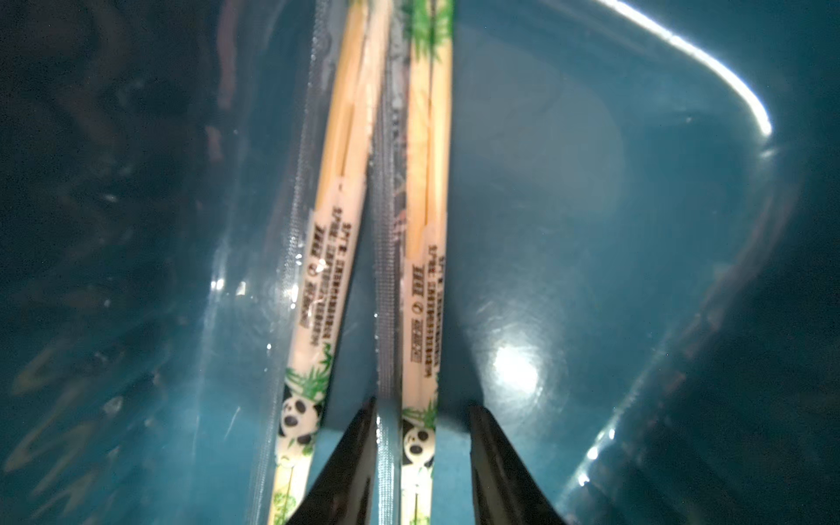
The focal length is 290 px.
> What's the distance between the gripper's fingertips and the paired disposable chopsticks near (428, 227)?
approximately 62 millimeters
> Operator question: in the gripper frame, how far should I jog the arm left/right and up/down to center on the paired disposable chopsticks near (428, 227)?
right 2 millimeters and up 61 millimeters
